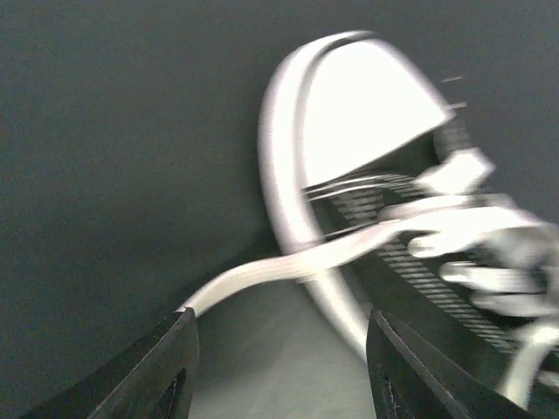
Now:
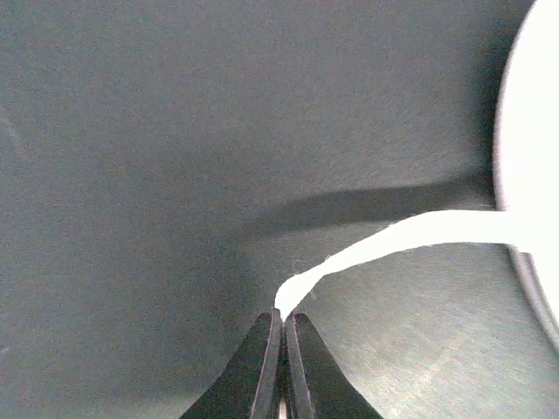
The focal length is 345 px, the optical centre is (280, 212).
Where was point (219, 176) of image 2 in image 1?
[27, 274]
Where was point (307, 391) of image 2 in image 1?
on the gripper
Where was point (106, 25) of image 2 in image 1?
out of view
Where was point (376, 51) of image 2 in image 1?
[162, 141]
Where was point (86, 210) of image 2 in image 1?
out of view
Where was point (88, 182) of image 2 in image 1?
out of view
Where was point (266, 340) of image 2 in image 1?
on the gripper
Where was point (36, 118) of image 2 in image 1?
out of view
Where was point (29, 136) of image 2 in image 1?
out of view
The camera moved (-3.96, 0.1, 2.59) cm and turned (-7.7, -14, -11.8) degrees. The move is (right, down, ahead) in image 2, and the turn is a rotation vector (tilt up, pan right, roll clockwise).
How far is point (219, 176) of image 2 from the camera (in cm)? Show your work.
In image 1: (27, 274)
Lens distortion: small
Without the rotation = (27, 274) rotated by (7.7, 14, 11.8) degrees = (138, 184)
Shift in x = 138 - 219 = -81 px
Pixels from centre = 138 - 280 = -142 px
Depth = (focal length × move right - pixels from centre × move ahead) / shift = (345 × (-3.96) - (-142) × 2.59) / (-81) = (-1366.2 - (-367.78)) / (-81) = -998.42 / (-81) = 12.3 cm
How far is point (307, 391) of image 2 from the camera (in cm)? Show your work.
In image 1: it moves with the camera, so can't triangulate
Depth by eye ≈ 5.4 cm
